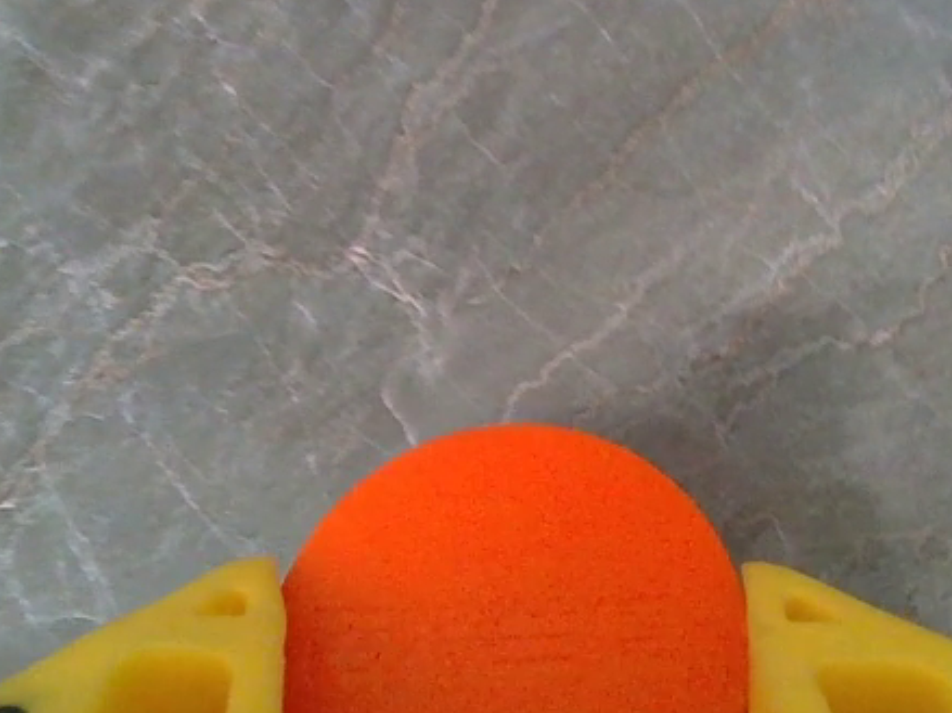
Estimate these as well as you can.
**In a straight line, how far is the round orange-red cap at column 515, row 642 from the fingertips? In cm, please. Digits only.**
2.0

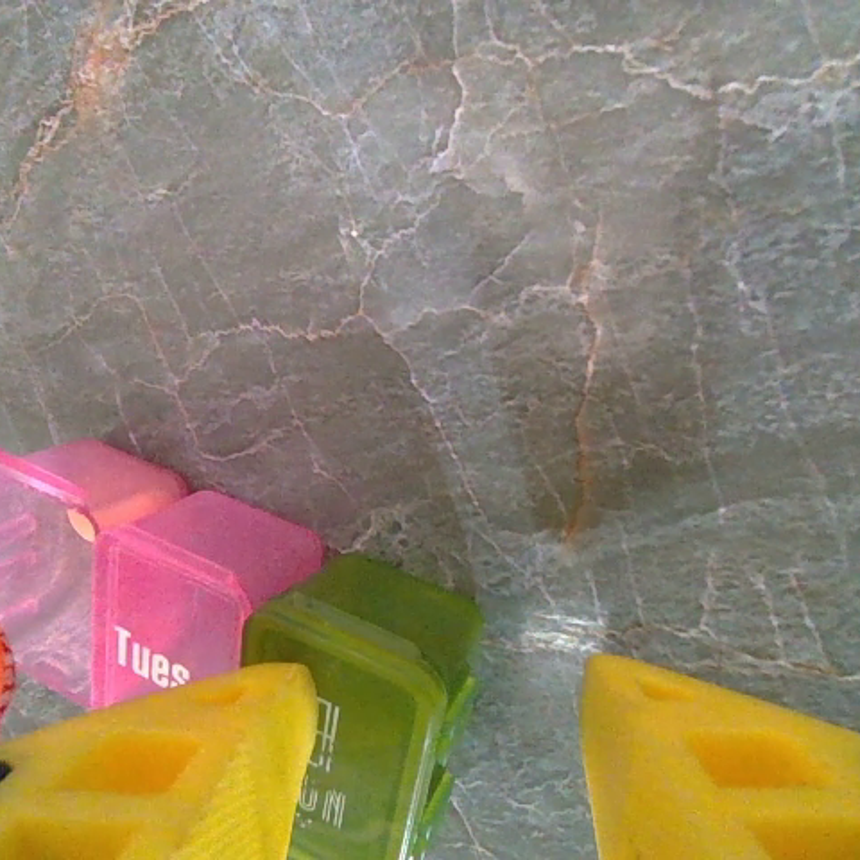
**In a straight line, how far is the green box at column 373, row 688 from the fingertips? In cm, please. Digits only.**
1.1

